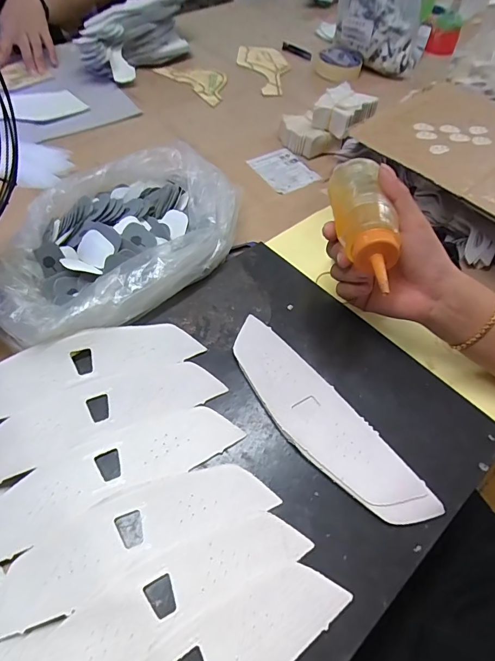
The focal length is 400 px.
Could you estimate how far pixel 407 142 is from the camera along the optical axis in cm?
47.9

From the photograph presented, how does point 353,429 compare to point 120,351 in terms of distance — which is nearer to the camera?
point 353,429

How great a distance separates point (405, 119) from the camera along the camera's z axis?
51.5 cm

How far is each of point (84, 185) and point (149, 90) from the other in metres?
0.329

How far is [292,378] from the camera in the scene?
1.138 feet

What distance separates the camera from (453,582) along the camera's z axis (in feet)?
1.272

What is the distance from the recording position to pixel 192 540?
0.910ft

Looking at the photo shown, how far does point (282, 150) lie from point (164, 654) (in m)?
0.587

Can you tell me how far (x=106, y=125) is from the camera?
632mm

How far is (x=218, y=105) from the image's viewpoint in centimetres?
65.7

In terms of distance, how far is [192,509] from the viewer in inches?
11.37

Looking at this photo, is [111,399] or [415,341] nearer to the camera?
[111,399]

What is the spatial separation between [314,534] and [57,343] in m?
0.259

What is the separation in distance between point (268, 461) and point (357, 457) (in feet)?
0.226

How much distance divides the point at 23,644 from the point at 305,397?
254mm

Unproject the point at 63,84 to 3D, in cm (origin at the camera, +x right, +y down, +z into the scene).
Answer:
(-30.9, -41.3, 66.7)

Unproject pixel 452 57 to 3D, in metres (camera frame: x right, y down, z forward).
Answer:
(0.400, -0.533, 0.775)

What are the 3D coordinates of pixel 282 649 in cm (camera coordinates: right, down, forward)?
(2.2, 19.7, 24.5)

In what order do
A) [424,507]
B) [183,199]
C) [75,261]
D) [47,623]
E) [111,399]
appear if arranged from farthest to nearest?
1. [183,199]
2. [75,261]
3. [111,399]
4. [424,507]
5. [47,623]

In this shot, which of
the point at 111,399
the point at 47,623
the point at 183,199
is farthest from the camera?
the point at 183,199

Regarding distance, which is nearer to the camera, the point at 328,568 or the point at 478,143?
the point at 328,568

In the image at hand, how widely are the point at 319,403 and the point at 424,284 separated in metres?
0.133

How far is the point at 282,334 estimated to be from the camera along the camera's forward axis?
0.374 meters
